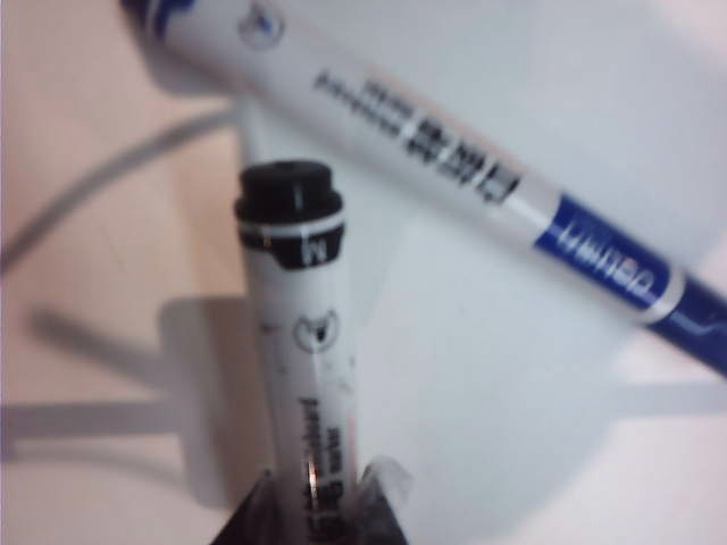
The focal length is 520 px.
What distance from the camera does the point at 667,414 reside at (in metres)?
0.135

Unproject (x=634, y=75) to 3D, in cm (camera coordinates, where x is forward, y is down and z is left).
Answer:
(10.0, -3.8, -5.1)

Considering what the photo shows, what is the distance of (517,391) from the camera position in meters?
0.129

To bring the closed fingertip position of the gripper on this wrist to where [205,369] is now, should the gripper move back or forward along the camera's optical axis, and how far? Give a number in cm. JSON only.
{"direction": "forward", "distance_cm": 2.5}

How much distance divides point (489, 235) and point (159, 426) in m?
0.091

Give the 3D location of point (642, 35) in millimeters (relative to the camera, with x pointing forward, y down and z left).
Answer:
(97, -44, -51)

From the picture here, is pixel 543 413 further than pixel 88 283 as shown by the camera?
Yes

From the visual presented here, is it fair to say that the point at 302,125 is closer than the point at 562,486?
Yes

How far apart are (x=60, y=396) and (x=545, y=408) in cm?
11.8

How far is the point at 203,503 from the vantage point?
0.453 feet

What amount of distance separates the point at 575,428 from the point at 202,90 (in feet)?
0.392

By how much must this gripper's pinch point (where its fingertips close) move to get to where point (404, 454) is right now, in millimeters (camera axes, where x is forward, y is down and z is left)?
(39, 11, -18)

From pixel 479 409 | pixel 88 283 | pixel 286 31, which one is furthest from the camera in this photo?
pixel 479 409

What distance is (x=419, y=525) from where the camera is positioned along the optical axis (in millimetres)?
147

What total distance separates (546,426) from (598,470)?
23 mm

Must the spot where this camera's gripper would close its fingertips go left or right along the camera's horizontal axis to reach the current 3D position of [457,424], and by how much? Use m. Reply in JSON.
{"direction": "right", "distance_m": 0.031}

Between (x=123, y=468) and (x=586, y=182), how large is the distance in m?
0.130

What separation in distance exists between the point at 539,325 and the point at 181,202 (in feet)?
0.275

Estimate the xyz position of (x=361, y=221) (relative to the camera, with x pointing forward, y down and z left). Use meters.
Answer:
(0.107, -0.010, 0.002)

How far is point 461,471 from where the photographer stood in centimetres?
13.9

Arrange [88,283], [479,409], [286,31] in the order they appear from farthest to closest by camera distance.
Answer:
1. [479,409]
2. [88,283]
3. [286,31]

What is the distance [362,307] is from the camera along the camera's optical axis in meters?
0.115

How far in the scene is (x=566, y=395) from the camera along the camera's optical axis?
0.131 metres

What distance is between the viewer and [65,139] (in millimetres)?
98

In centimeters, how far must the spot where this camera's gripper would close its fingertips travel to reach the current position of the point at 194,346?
4.3

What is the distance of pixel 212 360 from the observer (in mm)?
120

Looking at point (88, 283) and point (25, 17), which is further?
point (88, 283)
